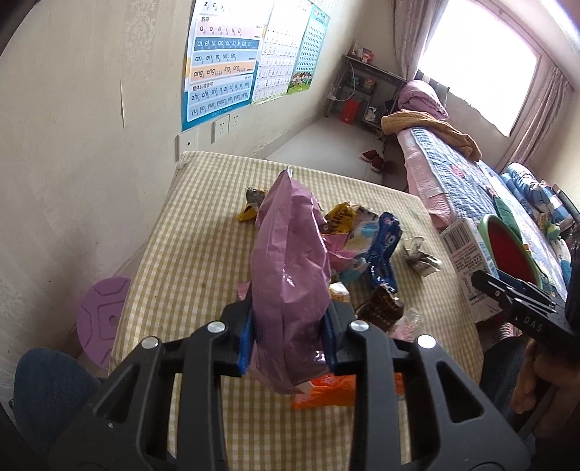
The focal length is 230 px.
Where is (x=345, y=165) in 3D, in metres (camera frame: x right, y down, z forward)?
(0.392, -0.492, 1.489)

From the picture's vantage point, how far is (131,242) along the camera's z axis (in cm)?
56.3

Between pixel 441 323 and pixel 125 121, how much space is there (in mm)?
732

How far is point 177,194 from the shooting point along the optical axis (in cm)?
32.0

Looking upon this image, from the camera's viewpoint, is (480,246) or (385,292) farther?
(385,292)

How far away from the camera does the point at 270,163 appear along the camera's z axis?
0.434m

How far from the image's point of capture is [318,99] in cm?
169.0

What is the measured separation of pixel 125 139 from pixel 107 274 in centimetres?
38.9

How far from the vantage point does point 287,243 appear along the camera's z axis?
4.04 inches

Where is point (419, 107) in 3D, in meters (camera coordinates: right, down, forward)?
(1.176, -1.141, 1.538)

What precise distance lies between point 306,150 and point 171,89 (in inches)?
45.94

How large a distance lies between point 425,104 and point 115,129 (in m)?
2.209

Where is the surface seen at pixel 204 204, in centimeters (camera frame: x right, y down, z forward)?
(-13.1, -4.7, 32.3)

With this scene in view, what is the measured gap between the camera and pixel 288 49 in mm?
808

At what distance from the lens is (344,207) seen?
0.309 metres

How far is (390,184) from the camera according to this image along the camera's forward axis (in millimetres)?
1160

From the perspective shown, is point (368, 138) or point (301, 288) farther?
point (368, 138)

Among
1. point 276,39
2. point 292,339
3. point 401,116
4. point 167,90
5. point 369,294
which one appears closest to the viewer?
point 292,339

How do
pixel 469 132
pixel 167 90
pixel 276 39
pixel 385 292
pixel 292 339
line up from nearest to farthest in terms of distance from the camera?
pixel 292 339 < pixel 385 292 < pixel 167 90 < pixel 276 39 < pixel 469 132

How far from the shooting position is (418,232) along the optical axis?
0.407 m

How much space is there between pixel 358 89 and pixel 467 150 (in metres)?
1.433

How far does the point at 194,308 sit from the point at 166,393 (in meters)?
0.181

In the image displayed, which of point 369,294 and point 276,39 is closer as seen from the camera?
point 369,294
